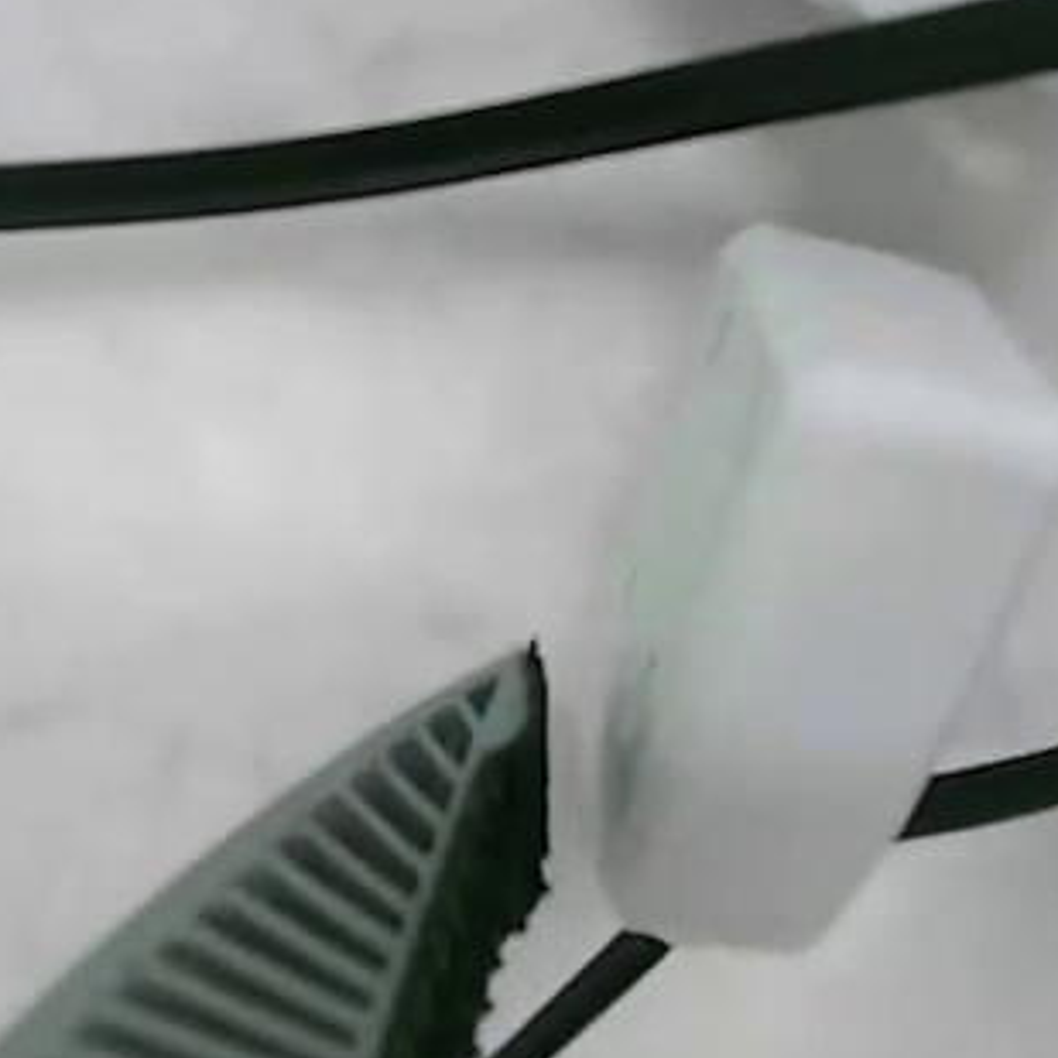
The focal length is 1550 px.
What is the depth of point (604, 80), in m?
0.105
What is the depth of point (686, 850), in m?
0.104
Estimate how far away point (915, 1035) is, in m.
0.142
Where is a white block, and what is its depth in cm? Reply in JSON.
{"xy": [844, 460], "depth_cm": 8.9}
